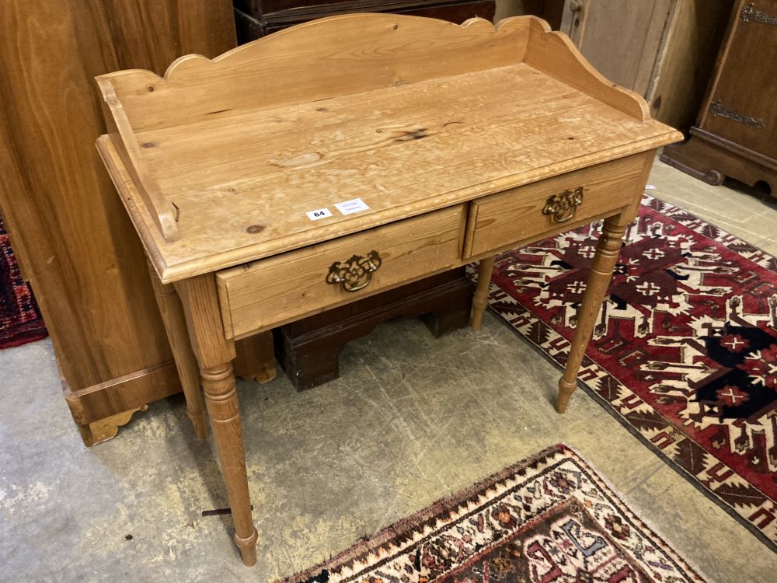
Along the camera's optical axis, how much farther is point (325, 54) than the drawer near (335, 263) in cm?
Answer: 29
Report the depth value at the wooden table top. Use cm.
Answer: 171
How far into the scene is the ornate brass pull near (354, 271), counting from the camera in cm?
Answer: 160
